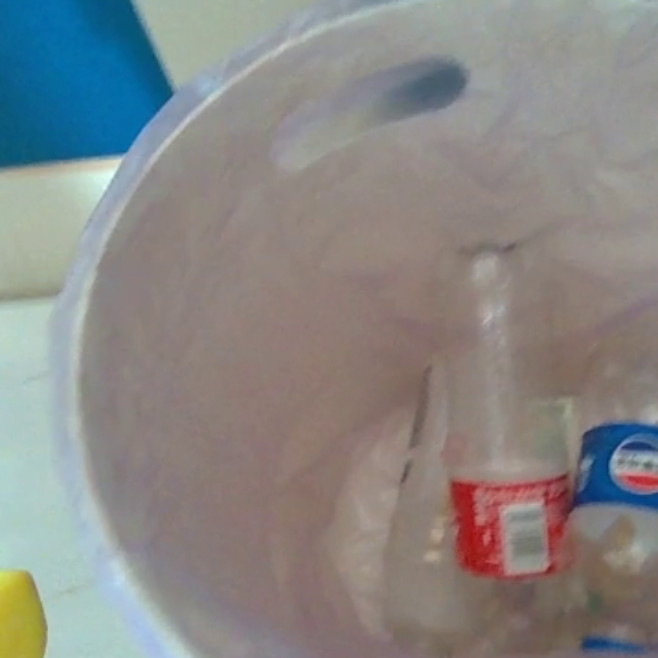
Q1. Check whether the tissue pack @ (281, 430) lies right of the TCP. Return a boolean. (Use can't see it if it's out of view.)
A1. can't see it

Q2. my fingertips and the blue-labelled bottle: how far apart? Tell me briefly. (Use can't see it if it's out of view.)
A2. I'd put it at 25.5 centimeters.

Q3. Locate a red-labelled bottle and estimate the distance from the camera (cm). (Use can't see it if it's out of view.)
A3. (504, 508), 34.6 centimeters

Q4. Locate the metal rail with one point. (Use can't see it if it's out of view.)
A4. can't see it

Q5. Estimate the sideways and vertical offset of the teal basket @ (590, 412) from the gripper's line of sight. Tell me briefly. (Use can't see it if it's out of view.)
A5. can't see it

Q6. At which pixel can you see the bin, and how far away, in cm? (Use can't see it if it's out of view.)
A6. (173, 186), 25.1 centimeters

